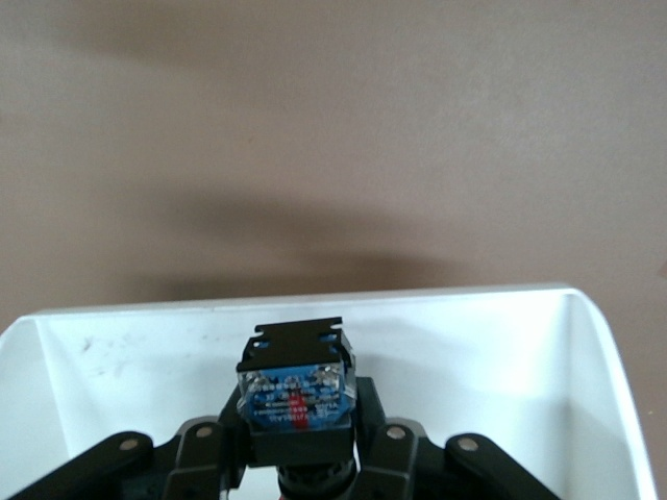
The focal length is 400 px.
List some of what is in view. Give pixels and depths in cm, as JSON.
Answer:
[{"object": "red button", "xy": [300, 417], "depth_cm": 12.6}]

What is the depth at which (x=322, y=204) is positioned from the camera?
310 millimetres

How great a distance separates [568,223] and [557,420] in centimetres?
15.2

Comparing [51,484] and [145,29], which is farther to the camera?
[145,29]

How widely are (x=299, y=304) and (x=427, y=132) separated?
165 mm

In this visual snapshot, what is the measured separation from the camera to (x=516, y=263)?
0.984 ft

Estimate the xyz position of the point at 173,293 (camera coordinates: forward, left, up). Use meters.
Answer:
(0.344, 0.139, -0.036)

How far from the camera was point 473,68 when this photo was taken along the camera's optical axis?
10.83 inches

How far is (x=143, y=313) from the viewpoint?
0.655ft

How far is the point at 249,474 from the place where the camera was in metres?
0.188

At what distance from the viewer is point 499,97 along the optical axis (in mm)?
277

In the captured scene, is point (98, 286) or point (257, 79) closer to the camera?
point (257, 79)

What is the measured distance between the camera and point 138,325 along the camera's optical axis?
7.89 inches

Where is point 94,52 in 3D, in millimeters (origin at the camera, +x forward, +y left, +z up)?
(309, 187, 154)

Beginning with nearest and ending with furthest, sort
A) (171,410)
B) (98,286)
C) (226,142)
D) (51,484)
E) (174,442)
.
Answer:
(51,484) < (174,442) < (171,410) < (226,142) < (98,286)

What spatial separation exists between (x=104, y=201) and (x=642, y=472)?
379 millimetres

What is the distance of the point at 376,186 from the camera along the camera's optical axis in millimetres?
302

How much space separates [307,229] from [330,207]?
0.082 feet
